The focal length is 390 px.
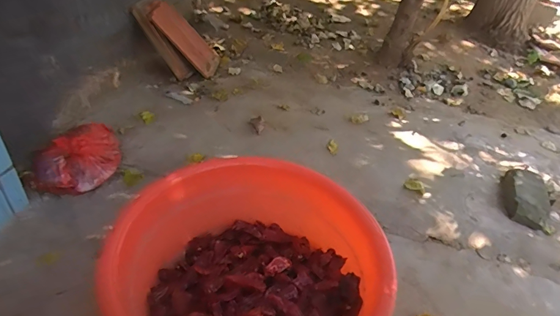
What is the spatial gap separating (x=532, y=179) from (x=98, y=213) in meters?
1.354

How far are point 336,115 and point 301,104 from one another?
0.149m

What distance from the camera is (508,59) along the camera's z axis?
2.097 metres

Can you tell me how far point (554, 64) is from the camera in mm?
1961

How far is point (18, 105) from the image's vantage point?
1131 millimetres

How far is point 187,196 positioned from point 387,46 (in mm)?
1184

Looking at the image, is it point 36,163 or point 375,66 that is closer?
point 36,163

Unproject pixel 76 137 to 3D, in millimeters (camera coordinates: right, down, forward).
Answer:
(-602, -61, 1145)

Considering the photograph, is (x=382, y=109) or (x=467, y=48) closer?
(x=382, y=109)

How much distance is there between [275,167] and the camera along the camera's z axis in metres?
0.977

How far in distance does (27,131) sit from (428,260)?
3.999 ft

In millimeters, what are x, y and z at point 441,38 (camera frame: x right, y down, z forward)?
(890, -657, 2134)

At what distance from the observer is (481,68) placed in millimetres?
1948

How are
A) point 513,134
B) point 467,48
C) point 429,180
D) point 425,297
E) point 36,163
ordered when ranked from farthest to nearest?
1. point 467,48
2. point 513,134
3. point 429,180
4. point 36,163
5. point 425,297

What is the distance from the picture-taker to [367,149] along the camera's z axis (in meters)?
1.360

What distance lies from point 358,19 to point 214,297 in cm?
183.5

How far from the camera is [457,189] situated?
125.9cm

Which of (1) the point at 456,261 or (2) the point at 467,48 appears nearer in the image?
(1) the point at 456,261

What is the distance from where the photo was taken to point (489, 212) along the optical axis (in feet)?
3.947

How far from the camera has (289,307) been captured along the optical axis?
0.791 m

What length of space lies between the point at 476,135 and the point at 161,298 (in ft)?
4.156

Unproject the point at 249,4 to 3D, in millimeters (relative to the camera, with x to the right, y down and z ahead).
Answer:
(-180, -911, 2299)

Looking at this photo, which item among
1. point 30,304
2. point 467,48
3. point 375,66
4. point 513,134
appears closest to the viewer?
point 30,304
